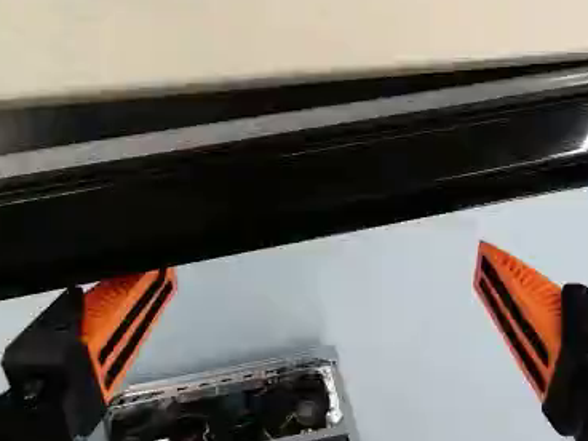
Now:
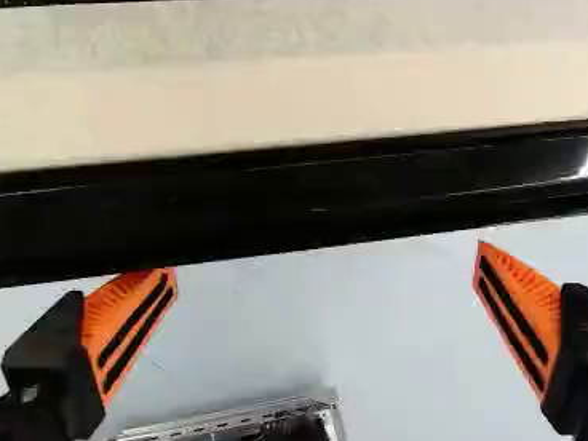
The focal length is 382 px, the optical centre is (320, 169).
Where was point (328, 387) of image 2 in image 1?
[328, 345]
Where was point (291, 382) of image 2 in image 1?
[292, 341]
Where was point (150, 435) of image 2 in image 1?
[157, 389]
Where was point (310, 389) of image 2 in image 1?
[311, 347]
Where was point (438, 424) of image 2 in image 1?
[435, 379]
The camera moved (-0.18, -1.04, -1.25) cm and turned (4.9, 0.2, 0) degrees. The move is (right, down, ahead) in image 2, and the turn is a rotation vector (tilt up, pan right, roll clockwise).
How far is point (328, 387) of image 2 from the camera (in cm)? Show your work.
Same point in image 1: (328, 345)
Lens distortion: small
Without the rotation = (328, 345) rotated by (-4.9, -0.2, 0) degrees = (327, 386)
Shift in x = 327 - 328 = -1 px, too small to triangulate
Estimated depth ≈ 92.9 cm
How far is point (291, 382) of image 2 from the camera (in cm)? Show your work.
Same point in image 1: (292, 341)
Lens distortion: small
Without the rotation = (292, 341) rotated by (-4.9, -0.2, 0) degrees = (289, 382)
Shift in x = 289 - 291 = -2 px, too small to triangulate
Estimated depth ≈ 91.9 cm
